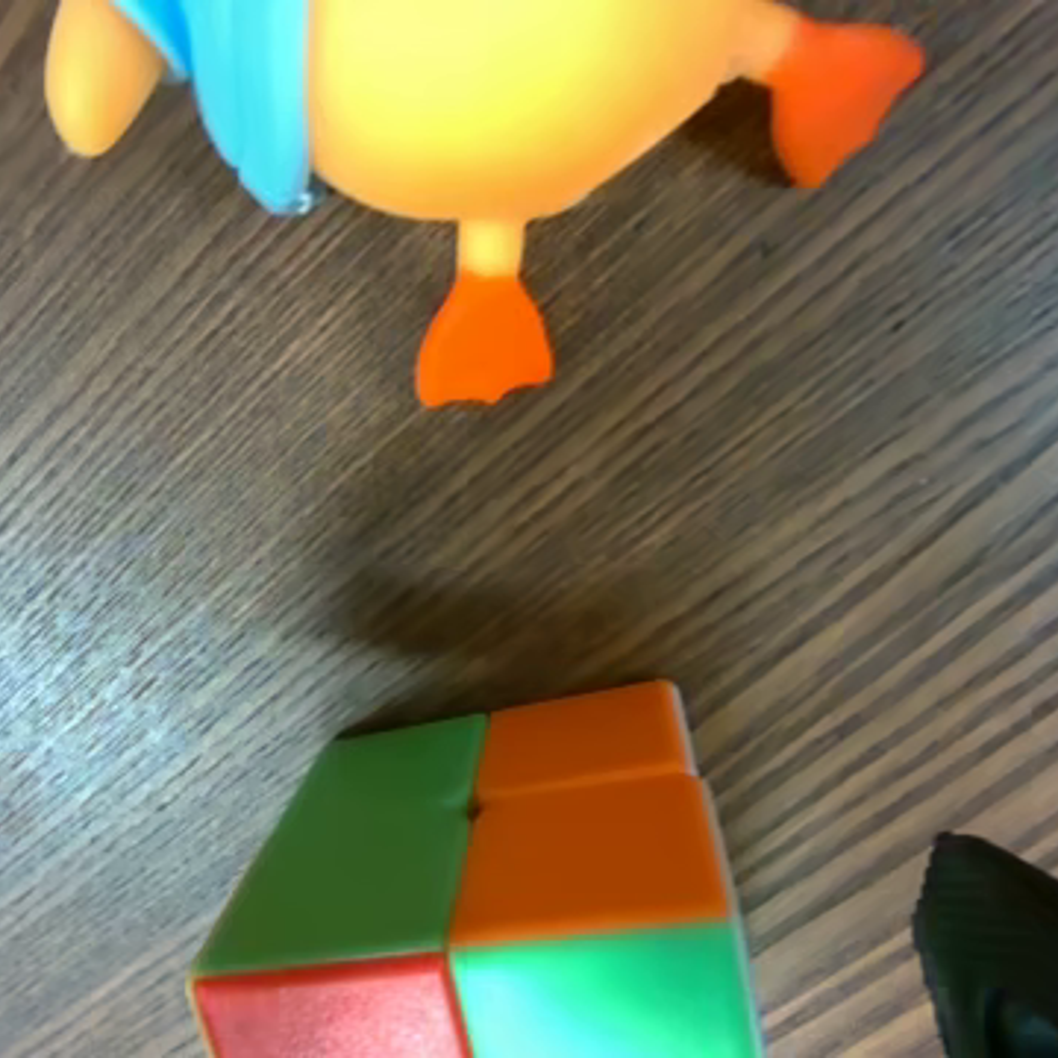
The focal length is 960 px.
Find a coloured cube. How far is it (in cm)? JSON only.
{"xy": [483, 906], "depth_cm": 8.8}
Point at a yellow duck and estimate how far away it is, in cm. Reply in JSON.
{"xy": [462, 107], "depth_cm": 7.8}
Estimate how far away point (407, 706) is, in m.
0.132
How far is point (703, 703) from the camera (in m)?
0.125
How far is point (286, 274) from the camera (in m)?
0.120
